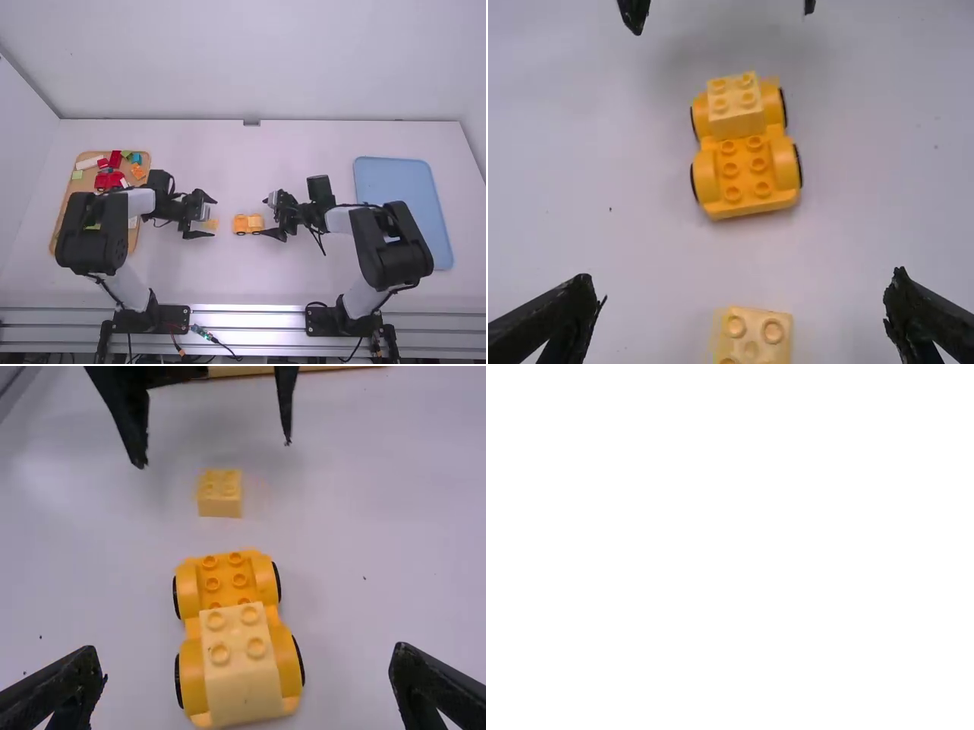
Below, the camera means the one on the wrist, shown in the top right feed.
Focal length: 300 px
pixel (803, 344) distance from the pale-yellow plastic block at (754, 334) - 3 cm
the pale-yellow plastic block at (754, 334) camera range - 12 cm
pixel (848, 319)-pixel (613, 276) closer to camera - pixel (848, 319)
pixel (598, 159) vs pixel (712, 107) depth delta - 5 cm
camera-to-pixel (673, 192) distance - 19 cm
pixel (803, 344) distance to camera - 14 cm
